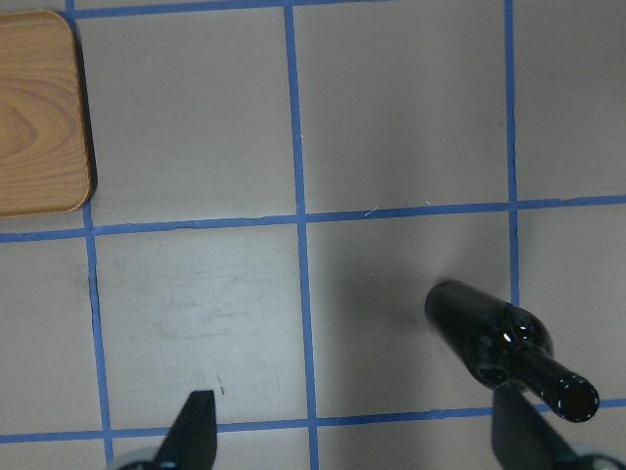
Query: State the lateral offset of the bottle at (503, 343) with respect to the gripper tips. [metres]
Result: 0.13 m right.
Query: Project the fingertip-to-bottle at (503, 343) vector onto the approach axis: how long is it (metres)?
Result: 0.18 m.
